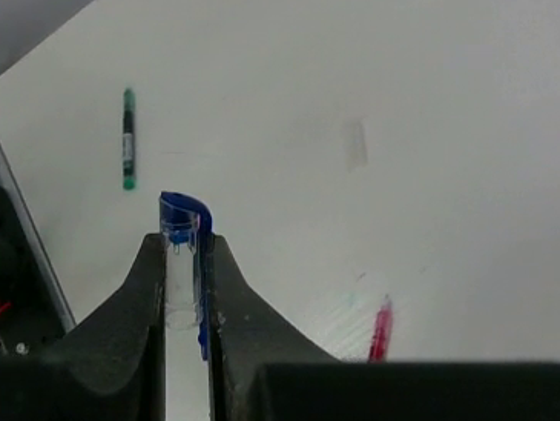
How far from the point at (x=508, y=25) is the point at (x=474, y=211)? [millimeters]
roughly 164 mm
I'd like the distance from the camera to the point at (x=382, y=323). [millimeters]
roughly 439 mm
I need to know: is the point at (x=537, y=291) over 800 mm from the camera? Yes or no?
no
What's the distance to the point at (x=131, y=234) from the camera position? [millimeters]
roughly 531 mm
